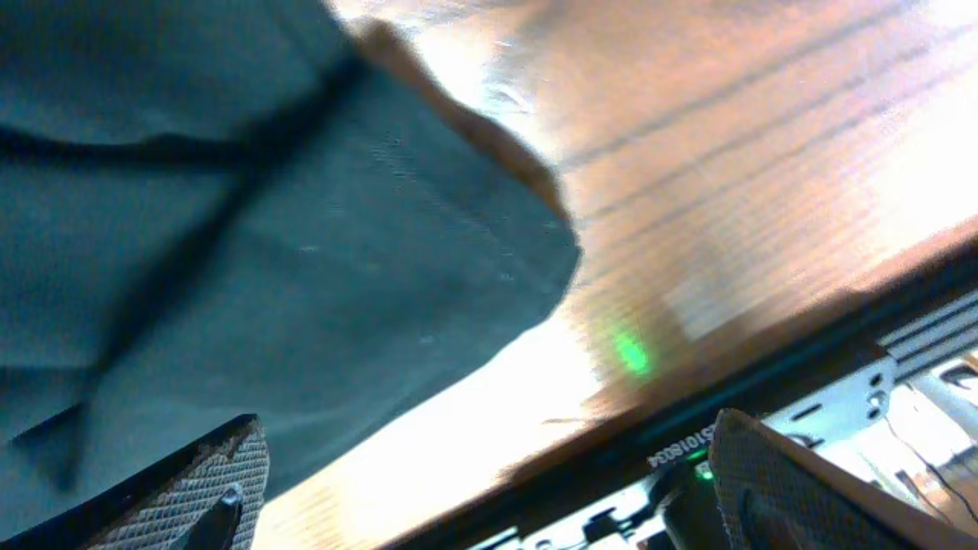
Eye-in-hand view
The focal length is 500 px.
To point straight at the garment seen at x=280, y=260, the robot's hand shifts in its camera picture up.
To line up with the garment, the gripper must shift left.
